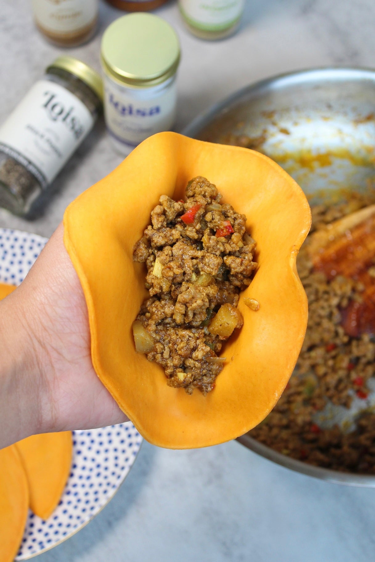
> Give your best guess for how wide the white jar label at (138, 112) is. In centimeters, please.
Approx. 4.2 centimeters
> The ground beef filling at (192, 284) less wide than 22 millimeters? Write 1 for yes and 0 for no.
0
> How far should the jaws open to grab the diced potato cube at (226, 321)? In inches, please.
Approx. 0.4 inches
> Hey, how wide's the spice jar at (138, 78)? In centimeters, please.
Approx. 4.0 centimeters
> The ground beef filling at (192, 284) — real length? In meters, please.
Approx. 0.095 meters
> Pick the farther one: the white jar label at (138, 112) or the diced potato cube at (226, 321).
The white jar label
